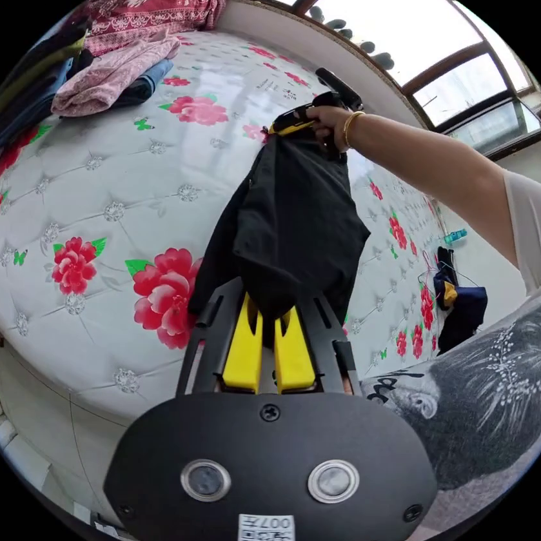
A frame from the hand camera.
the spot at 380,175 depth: 63.9 cm
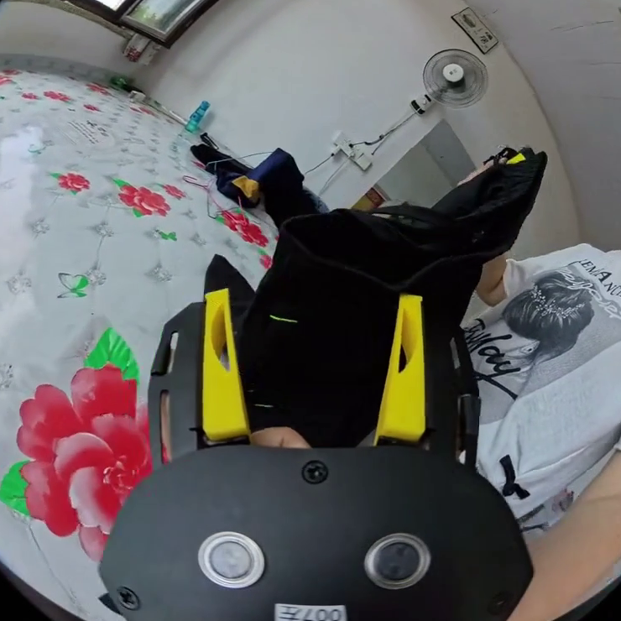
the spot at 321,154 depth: 136.7 cm
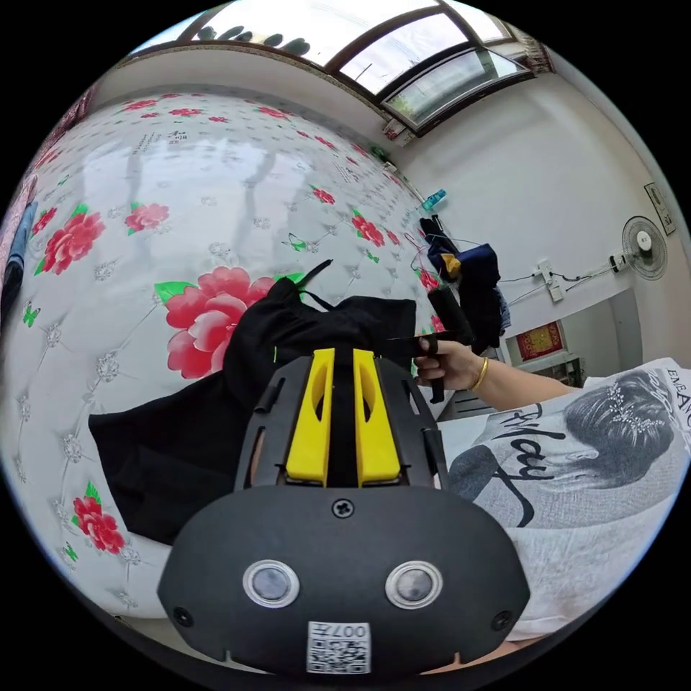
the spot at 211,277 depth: 23.5 cm
